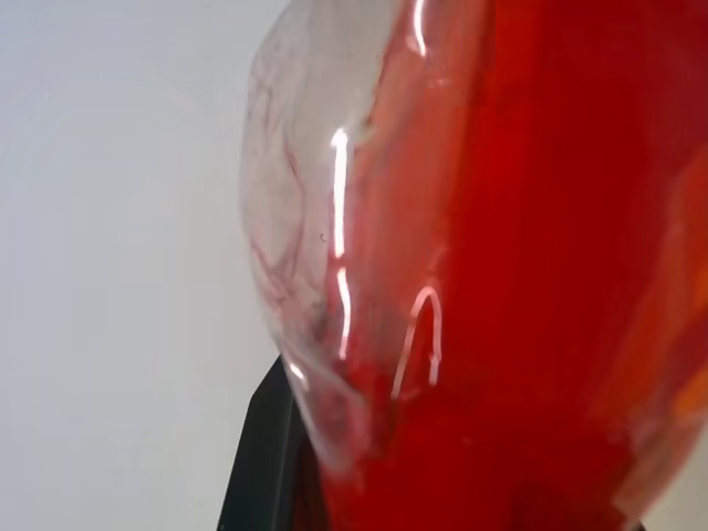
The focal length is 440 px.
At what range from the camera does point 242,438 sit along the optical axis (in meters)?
0.065

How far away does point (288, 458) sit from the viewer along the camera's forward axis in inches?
2.42

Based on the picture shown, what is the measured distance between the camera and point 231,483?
0.060 metres

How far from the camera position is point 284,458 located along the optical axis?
0.201 feet

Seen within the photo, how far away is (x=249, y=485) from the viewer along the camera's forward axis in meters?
0.059

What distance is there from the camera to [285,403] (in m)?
0.070

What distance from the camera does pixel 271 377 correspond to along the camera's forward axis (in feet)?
0.251
